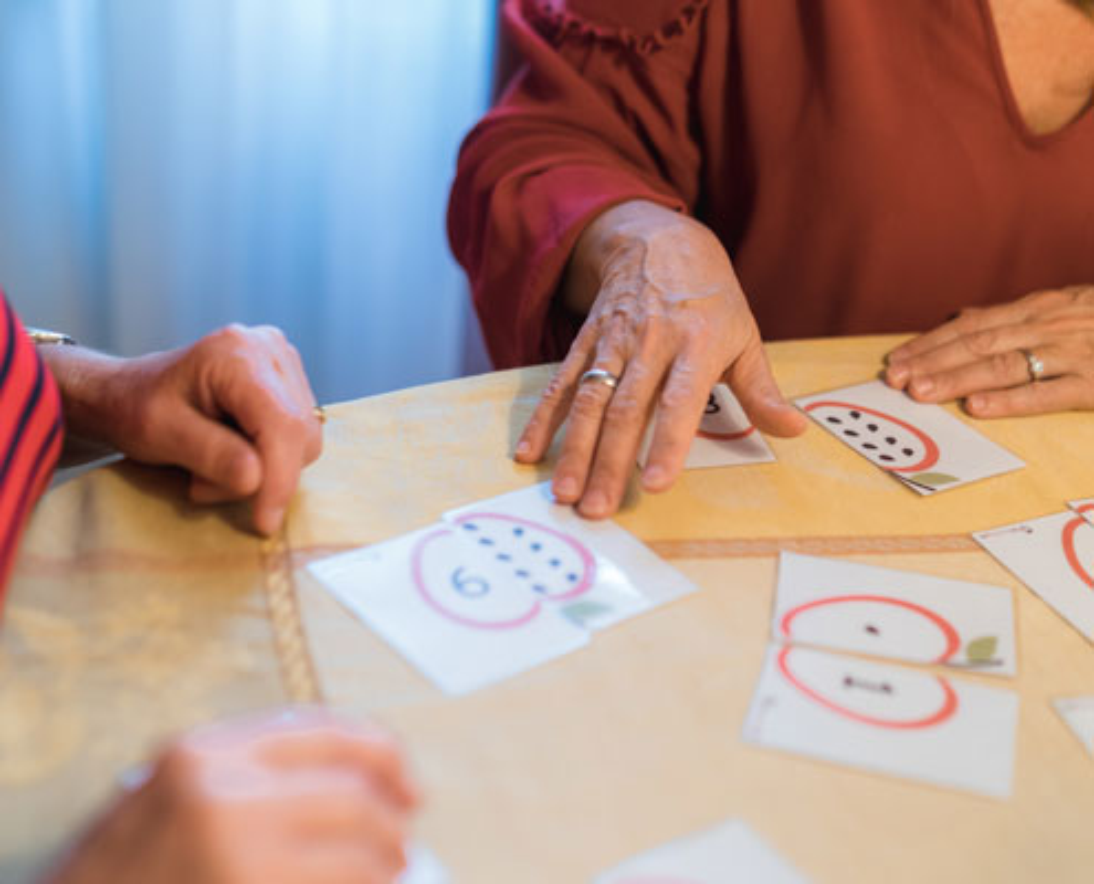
Estimate how far from the lens the white card at (885, 719) is.
I'd say 76 cm.
Give an estimate of the overall length of the white card at (885, 719).
It comes to about 12 cm.
